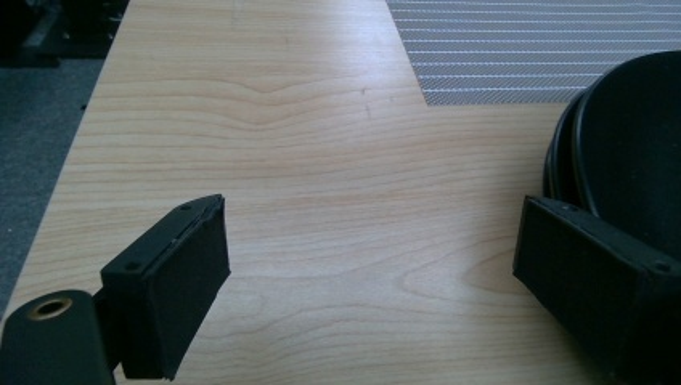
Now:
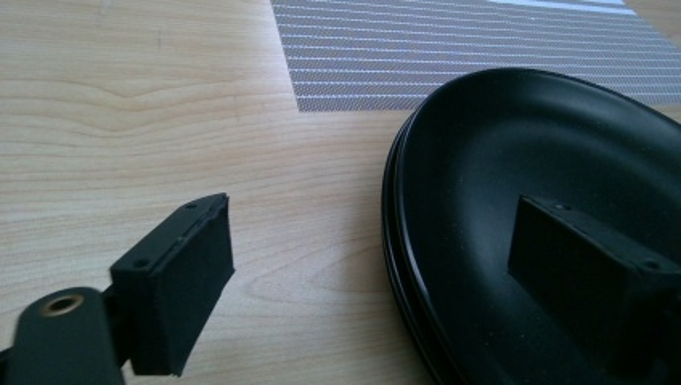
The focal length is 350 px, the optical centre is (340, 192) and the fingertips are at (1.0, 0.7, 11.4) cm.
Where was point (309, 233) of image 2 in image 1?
[454, 228]
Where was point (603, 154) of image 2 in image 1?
out of view
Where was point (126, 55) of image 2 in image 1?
[259, 54]
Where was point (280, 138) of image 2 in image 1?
[412, 132]
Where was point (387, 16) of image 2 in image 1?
[509, 7]
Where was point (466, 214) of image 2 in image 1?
[647, 213]
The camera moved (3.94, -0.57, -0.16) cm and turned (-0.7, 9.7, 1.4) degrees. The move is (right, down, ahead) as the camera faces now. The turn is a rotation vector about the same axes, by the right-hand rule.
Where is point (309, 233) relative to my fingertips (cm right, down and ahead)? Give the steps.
In image 1: (454, 228)
Lens distortion: small
With the camera's turn undone = (454, 228) rotated by (0.7, -9.7, -1.4) degrees = (392, 220)
Disparity in x = 392 − 309 = 83 px
Pixels from centre = 392 − 340 = 52 px
Depth = (focal length × move right − pixels from centre × move ahead) / disparity = (350 × 3.94 − 52 × (-0.16)) / 83 = (1379 − (-8.32)) / 83 = 1387.32 / 83 = 16.7 cm
Right of the camera = (x − centre x) × depth / focal length = (309 − 340) × 16.7 / 350 = -1.5 cm
Down from the camera = (y − centre y) × depth / focal length = (233 − 192) × 16.7 / 350 = 2.0 cm
From the fingertips = (right, down, depth) − fingertips = (-1.5, 2.0, 16.7) − (1.0, 0.7, 11.4) = (-2.5, 1.3, 5.3) cm
Would the fingertips close on that exact spot? no
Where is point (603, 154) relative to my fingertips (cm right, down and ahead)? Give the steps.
In image 1: out of view, so can't triangulate
Depth ≈ 20.0 cm
Right of the camera ≈ 15.2 cm
Down from the camera ≈ -2.2 cm
From the fingertips = (right, down, depth) − fingertips = (15.2, -2.2, 20.0) − (1.0, 0.7, 11.4) = (14.2, -2.9, 8.6) cm
Would the fingertips close on that exact spot? no
